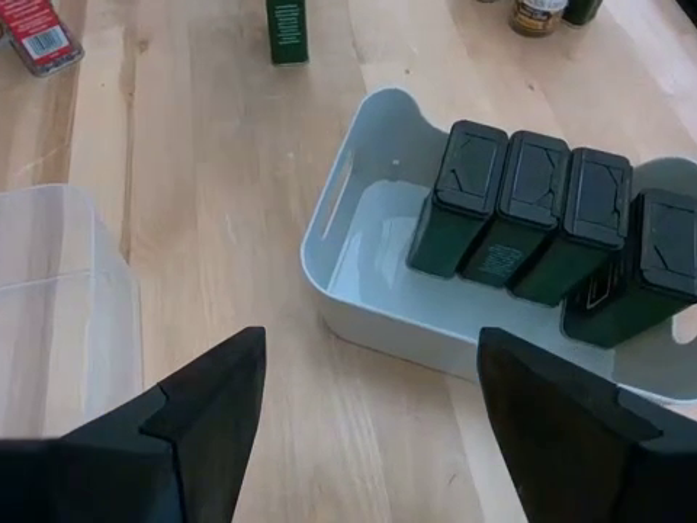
1. the camera and the surface at (389, 211) more than 20 cm apart? Reply YES or NO.
YES
2. What is the distance between the camera and the surface at (13, 223)? (in centimeters) Digits only.
32
3. What's the range from the camera to the surface at (571, 244)? (in centimeters) Digits only.
23
4. In this image, which is closer: the surface at (537, 87) or the surface at (349, 262)?
surface at (349, 262)
